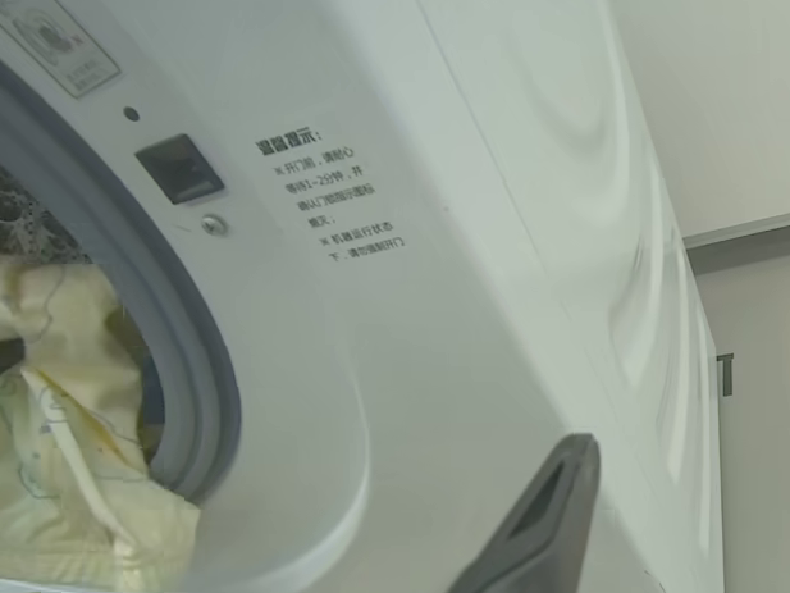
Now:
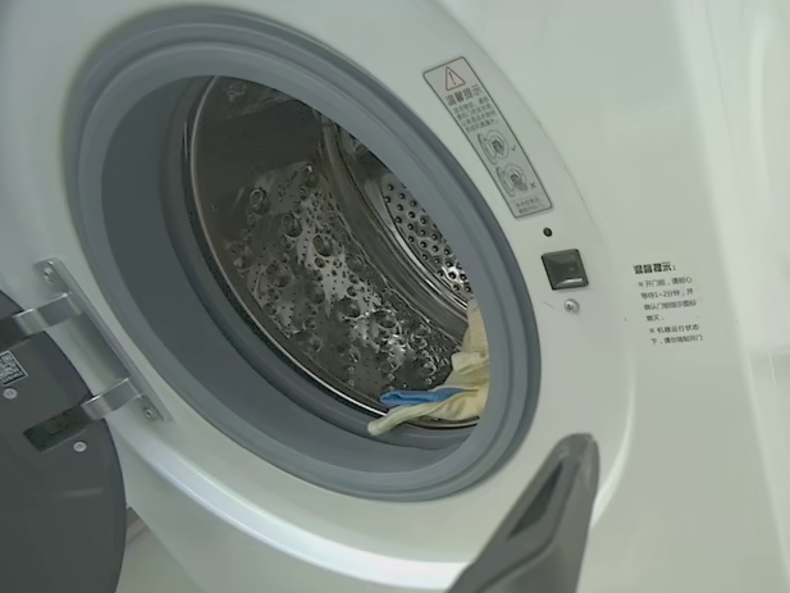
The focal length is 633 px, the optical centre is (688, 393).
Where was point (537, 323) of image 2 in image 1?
[180, 260]
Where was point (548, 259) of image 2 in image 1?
[149, 157]
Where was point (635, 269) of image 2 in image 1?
[262, 148]
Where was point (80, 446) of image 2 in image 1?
out of view
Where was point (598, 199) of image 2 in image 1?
[157, 38]
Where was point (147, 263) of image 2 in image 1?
out of view
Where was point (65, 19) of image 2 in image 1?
out of view
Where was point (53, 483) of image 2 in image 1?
out of view
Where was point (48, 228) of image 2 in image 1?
out of view
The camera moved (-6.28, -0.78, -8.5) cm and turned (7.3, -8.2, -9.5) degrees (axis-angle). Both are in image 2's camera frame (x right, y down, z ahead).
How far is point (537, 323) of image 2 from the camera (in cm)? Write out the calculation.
In image 1: (180, 260)
Lens distortion: small
Without the rotation = (180, 260) rotated by (-7.3, 8.2, 9.5) degrees = (342, 285)
Parallax in x = 342 - 537 = -195 px
Pixels from centre = 342 - 688 = -346 px
Depth = (focal length * move right - pixels from centre * move ahead) / parallax = (633 * (-6.28) - (-346) * (-8.5)) / (-195) = (-3975.24 - 2941) / (-195) = -6916.24 / (-195) = 35.5 cm
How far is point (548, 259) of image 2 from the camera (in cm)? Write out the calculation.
In image 1: (149, 157)
Lens distortion: too large to triangulate
Depth by eye ≈ 32.3 cm
